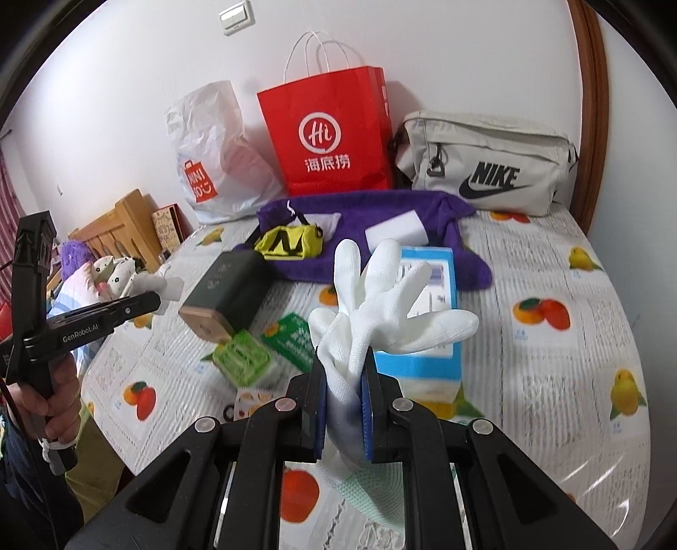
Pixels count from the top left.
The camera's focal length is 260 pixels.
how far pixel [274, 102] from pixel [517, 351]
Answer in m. 0.565 m
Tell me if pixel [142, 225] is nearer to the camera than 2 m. Yes
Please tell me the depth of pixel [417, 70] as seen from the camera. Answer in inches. 15.3 in
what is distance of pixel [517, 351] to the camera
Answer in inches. 9.1 in
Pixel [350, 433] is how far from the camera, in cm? 9.4 cm
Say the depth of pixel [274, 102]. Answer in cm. 40.3 cm
